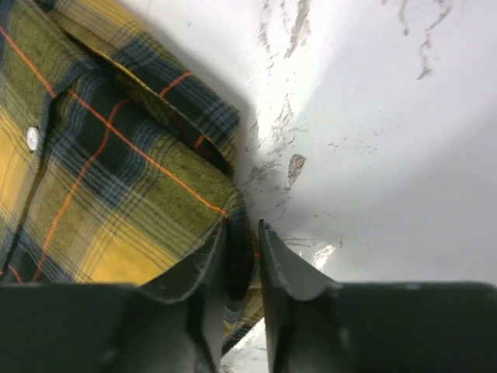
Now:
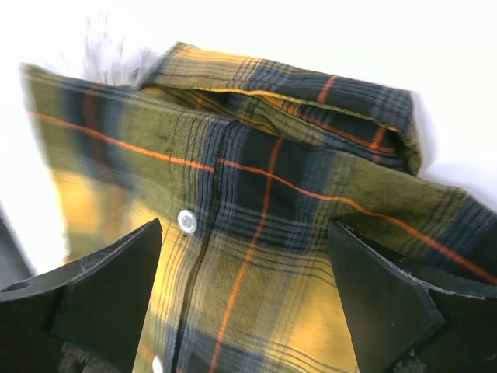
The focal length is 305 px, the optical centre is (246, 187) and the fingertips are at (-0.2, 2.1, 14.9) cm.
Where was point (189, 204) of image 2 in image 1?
[38, 123]
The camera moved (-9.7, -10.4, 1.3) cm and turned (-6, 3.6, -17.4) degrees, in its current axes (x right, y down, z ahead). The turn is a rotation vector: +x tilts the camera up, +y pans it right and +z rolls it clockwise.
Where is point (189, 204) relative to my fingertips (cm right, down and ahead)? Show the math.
Match in image 1: (38, 123)
Lens distortion: small
Corrected for the turn = (38, 123) rotated by (6, -3.6, 17.4) degrees = (36, 17)
Disparity in y = 17 - 204 = -187 px
Pixels from centre = 17 - 187 = -170 px
Depth = (focal length * move down - pixels from centre * move ahead) / disparity = (305 * (-10.4) - (-170) * 1.3) / (-187) = (-3172 - (-221)) / (-187) = -2951 / (-187) = 15.8 cm
Right of the camera = (x - centre x) * depth / focal length = (189 - 246) * 15.8 / 305 = -3.0 cm
Down from the camera = (y - centre y) * depth / focal length = (204 - 187) * 15.8 / 305 = 0.9 cm
Offset = (right, down, depth) - fingertips = (-3.0, 0.9, 15.8) - (-0.2, 2.1, 14.9) = (-2.8, -1.2, 0.9) cm
Between the fingers? maybe
